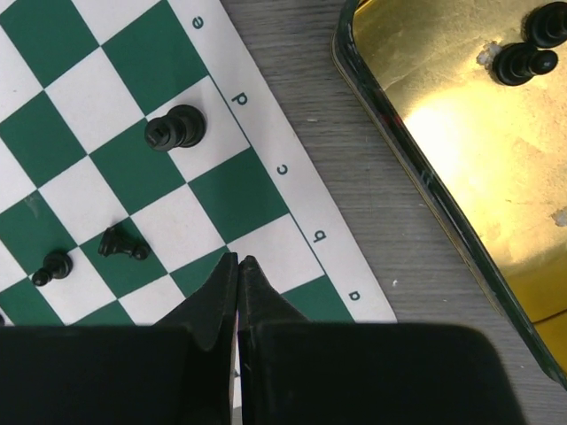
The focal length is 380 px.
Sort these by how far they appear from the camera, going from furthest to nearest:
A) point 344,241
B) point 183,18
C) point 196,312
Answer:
1. point 344,241
2. point 183,18
3. point 196,312

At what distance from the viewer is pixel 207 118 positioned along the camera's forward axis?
0.577 feet

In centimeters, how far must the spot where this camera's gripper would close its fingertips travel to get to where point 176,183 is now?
6.2

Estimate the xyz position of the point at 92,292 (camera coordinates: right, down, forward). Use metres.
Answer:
(-0.109, 0.046, 0.207)

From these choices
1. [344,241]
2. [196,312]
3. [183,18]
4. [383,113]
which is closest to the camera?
[196,312]

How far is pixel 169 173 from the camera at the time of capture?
0.606 ft

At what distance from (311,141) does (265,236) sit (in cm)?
5.2

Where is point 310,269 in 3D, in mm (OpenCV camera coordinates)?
(13, 29, 196)

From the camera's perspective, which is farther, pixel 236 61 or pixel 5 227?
pixel 5 227

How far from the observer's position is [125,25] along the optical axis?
16.5cm

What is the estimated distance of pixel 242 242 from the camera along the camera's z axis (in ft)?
0.64

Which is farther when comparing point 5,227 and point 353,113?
point 5,227

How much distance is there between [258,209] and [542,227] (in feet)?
0.42

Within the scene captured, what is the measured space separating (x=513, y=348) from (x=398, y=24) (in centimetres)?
16.7

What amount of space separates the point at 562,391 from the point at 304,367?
9.48 inches

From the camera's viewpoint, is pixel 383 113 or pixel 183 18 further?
pixel 183 18

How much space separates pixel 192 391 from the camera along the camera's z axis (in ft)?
0.16

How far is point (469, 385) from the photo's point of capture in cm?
3.3

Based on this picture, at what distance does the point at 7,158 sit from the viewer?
186 millimetres

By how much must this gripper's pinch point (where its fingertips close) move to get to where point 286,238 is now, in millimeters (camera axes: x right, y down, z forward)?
(20, -7, 44)

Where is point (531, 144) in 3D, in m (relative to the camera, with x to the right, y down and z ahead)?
(0.104, -0.029, 0.173)

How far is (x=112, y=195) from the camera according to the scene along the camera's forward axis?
0.621ft

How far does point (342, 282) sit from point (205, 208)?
0.08m

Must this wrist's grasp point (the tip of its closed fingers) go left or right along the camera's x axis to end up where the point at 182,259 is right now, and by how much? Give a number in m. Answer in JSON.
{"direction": "left", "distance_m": 0.035}

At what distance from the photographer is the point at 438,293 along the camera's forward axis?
19.8cm

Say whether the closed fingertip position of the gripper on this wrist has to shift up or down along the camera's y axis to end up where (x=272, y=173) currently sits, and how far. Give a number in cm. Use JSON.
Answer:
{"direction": "up", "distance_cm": 3.8}
